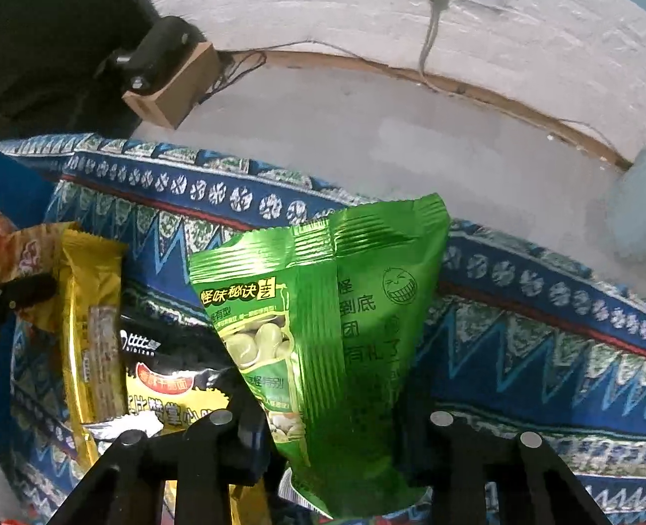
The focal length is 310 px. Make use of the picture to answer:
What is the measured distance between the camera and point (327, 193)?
0.442 feet

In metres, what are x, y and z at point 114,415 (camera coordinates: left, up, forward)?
(0.110, -0.077, 0.118)

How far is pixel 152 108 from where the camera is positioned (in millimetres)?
620

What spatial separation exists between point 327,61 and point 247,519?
2.678 ft

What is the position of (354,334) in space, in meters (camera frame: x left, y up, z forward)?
(-0.008, -0.018, 0.076)

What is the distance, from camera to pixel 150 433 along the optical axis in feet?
0.324

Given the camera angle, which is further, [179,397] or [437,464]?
[179,397]

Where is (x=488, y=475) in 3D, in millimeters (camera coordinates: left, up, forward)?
(-43, -54, 56)

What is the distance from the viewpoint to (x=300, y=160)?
60.0cm

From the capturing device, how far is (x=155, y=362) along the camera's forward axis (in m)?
0.120

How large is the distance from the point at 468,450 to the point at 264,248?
0.076m

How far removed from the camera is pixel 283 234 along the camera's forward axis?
0.278ft

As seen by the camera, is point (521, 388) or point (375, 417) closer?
point (375, 417)

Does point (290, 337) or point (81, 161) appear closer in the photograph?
point (290, 337)

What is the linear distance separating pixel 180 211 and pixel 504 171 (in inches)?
23.51

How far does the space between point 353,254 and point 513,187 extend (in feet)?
1.928

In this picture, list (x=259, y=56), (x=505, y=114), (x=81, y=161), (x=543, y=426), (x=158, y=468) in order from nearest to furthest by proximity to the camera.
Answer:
(x=158, y=468) → (x=543, y=426) → (x=81, y=161) → (x=505, y=114) → (x=259, y=56)

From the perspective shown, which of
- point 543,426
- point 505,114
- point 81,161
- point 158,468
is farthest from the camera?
point 505,114

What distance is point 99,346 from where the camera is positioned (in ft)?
0.405

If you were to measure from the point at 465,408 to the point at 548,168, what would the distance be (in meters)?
0.635

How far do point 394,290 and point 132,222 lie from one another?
164 millimetres

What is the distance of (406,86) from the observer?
60.0cm

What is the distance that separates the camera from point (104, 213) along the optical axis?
0.169 metres
